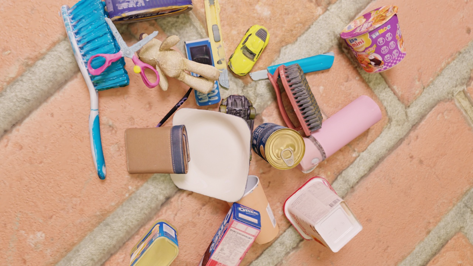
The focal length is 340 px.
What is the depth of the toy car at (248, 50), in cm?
65.8
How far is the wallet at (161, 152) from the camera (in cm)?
62.4
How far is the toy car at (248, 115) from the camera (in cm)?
66.4
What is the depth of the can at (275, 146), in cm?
65.0
